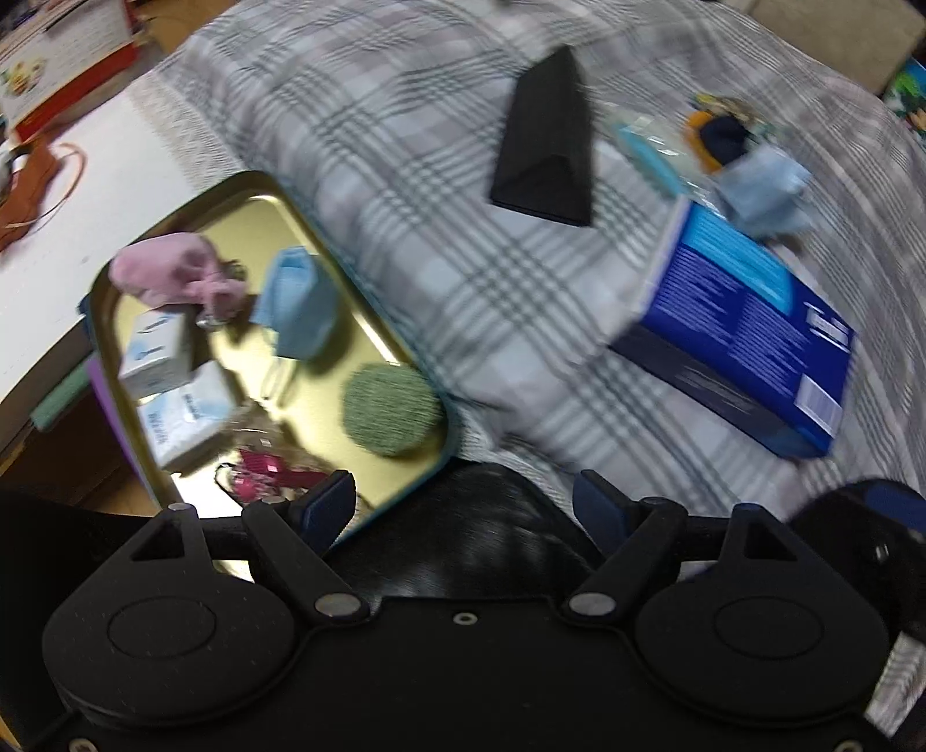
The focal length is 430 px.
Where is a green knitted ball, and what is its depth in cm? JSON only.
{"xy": [390, 405], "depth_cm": 25.2}
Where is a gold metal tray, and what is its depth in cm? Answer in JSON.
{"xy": [246, 215], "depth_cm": 32.2}
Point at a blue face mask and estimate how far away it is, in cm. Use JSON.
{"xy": [297, 303], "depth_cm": 24.9}
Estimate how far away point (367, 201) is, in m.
0.279
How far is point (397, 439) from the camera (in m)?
0.254
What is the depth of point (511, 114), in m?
0.283
